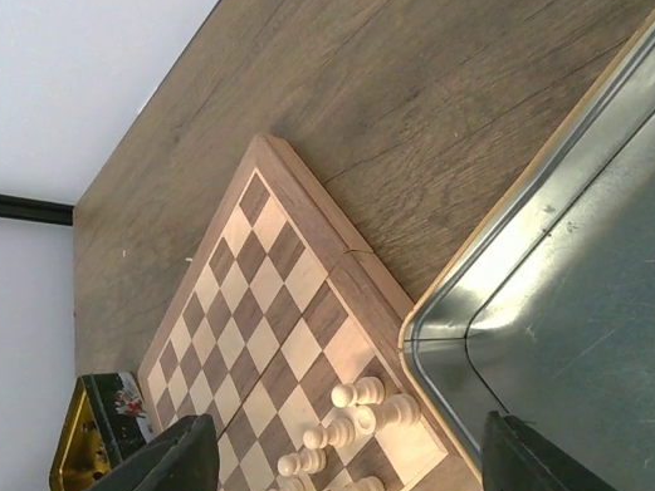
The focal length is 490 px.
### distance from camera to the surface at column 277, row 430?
Around 31.7 centimeters.

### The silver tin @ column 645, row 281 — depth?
Approximately 19.0 centimeters.

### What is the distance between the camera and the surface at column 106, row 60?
Maybe 59.6 centimeters.

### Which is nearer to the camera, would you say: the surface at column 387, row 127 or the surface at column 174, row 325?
The surface at column 387, row 127 is closer.

